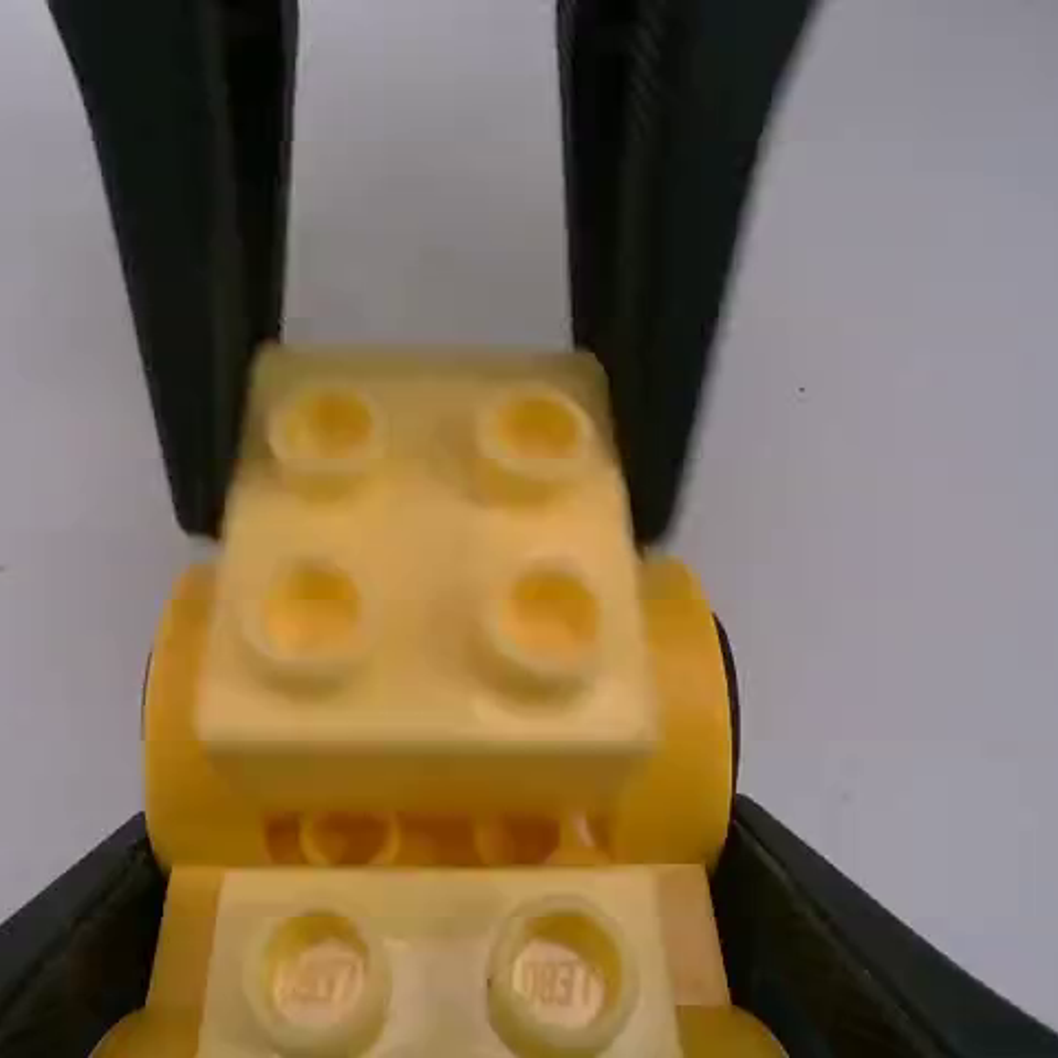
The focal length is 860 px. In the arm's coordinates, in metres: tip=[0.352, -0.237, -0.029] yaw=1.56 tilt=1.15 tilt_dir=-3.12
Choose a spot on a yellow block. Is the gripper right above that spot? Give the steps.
Yellow block: pixel (426, 649)
Going straight down, the gripper lands at: (442, 849)
Error right in the image ≈ 0.002 m
Error up in the image ≈ 0.001 m
Image right, in the arm's axes = (cos(yaw), sin(yaw)) = (cos(1.56), sin(1.56)) = (0.011, 1.000)
Image up, in the arm's axes = (-sin(yaw), cos(yaw)) = (-1.000, 0.011)
Move = error right × image right + error up × image up = 0.002 × (0.011, 1.000) + 0.001 × (-1.000, 0.011) = (-0.001, 0.002) m
New position = tip + move = (0.352, -0.237) + (-0.001, 0.002) = (0.351, -0.235) m
Distance to move = √((-0.001)² + 0.002²) = 0.002 m
Lined up (within 0.02 m)? 0.002 < 0.02, so yes
